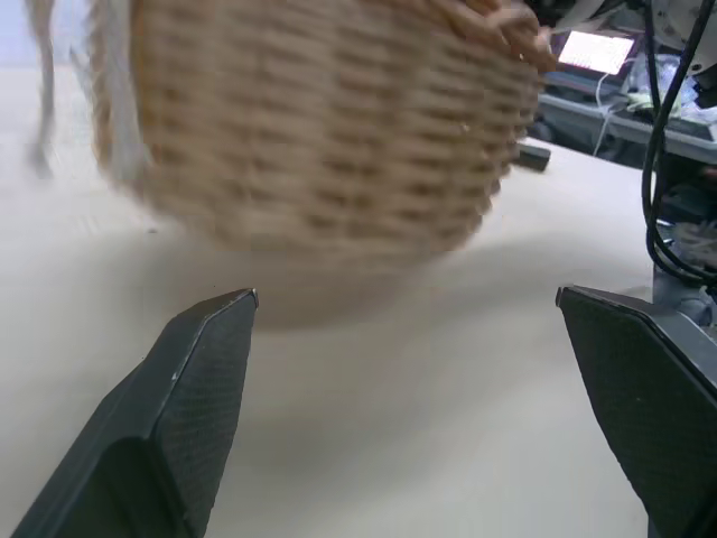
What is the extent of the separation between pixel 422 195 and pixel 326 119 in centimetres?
5.4

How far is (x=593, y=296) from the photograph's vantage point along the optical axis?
89 mm

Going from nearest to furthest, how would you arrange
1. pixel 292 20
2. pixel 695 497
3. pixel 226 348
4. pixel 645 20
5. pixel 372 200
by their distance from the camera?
pixel 695 497
pixel 226 348
pixel 292 20
pixel 372 200
pixel 645 20

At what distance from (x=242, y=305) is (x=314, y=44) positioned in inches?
3.78

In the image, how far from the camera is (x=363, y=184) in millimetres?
171

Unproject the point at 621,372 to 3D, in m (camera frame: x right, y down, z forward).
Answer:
(0.047, 0.018, 0.078)

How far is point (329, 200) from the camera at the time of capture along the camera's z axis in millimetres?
168

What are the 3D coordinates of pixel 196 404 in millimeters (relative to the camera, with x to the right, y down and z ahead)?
(-24, 20, 67)

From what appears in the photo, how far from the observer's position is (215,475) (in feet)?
0.240

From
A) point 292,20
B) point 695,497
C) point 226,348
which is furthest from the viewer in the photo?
point 292,20

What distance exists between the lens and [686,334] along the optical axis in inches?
2.69

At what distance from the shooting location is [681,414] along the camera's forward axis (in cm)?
6.3

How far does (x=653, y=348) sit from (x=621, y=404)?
0.015m

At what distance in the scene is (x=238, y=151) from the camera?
0.509 feet

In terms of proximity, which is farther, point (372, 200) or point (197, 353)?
point (372, 200)

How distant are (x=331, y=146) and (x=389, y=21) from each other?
0.045 metres

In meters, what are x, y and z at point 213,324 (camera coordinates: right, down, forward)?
(-0.025, 0.009, 0.077)

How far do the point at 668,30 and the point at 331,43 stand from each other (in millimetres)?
285

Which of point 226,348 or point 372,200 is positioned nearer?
point 226,348

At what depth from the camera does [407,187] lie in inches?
7.12

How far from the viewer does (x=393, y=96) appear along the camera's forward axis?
0.525 feet

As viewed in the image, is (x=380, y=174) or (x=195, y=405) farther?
(x=380, y=174)
